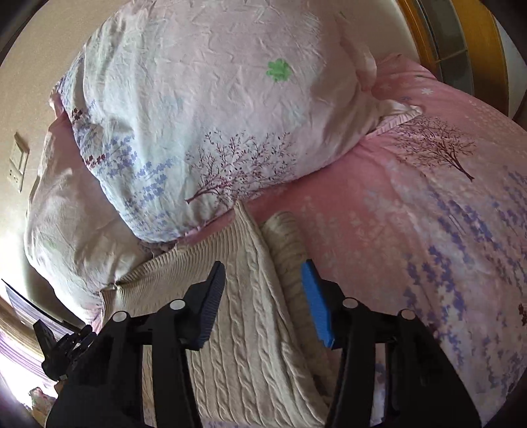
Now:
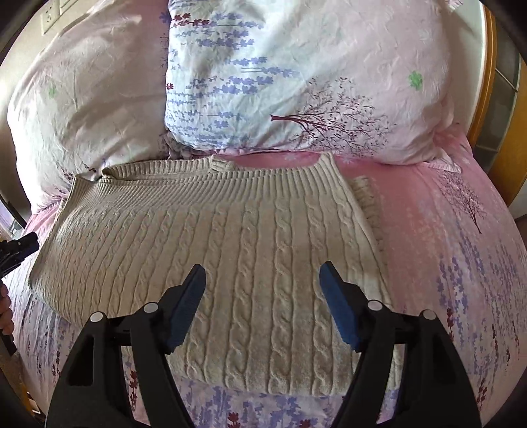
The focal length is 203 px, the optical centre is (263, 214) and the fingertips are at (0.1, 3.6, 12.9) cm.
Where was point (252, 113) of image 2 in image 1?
[173, 206]
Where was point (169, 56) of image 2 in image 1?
[103, 190]
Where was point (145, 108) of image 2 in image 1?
[116, 230]
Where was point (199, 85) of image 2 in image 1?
[131, 203]
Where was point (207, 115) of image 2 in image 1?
[150, 221]
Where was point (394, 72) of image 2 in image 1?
[247, 86]
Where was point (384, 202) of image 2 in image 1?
[322, 221]
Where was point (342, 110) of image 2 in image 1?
[230, 161]
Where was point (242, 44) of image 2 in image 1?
[133, 158]
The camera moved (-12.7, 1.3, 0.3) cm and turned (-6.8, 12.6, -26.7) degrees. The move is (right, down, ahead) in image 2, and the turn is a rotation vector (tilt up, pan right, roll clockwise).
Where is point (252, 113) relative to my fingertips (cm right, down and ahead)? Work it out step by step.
In image 1: (173, 206)
Lens distortion: small
With the camera's turn undone = (173, 206) rotated by (6.8, -12.6, 26.7) degrees = (133, 122)
Shift in x = 133 - 252 = -119 px
Pixels from centre = 133 - 263 = -130 px
Depth = (focal length * move right - pixels from centre * move ahead) / shift = (203 * (-12.7) - (-130) * 0.3) / (-119) = (-2578.1 - (-39)) / (-119) = -2539.1 / (-119) = 21.3 cm
Right of the camera ~ -1.2 cm
Down from the camera ~ -11.5 cm
From the fingertips = (right, down, depth) - fingertips = (-1.2, -11.5, 21.3) - (0.1, 3.6, 12.9) = (-1.3, -15.1, 8.4) cm
Would closing now pinch that exact spot? no
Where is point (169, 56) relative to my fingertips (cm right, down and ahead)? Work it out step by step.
In image 1: (103, 190)
Lens distortion: too large to triangulate
Depth by eye ~ 16.7 cm
Right of the camera ~ -11.1 cm
Down from the camera ~ -18.7 cm
From the fingertips = (right, down, depth) - fingertips = (-11.1, -18.7, 16.7) - (0.1, 3.6, 12.9) = (-11.2, -22.3, 3.8) cm
Would closing now pinch that exact spot? no
